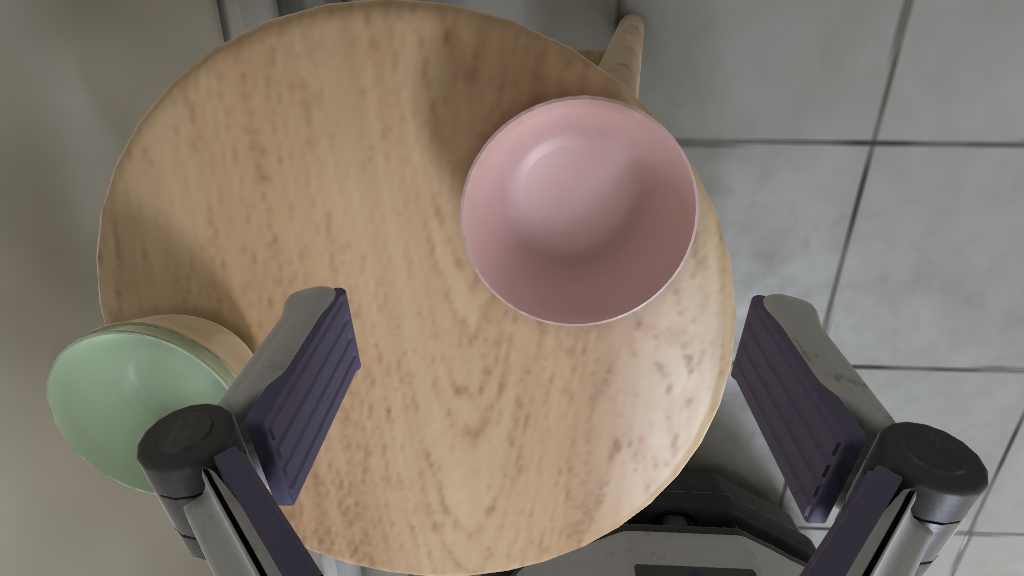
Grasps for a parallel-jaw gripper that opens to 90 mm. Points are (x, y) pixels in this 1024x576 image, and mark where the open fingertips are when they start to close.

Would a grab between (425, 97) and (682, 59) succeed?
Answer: No

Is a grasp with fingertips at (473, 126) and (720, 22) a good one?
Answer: No

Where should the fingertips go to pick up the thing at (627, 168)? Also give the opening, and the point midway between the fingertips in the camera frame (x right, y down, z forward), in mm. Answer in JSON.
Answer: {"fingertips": [[453, 195], [689, 145]], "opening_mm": 90, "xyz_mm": [21, -44, 204]}

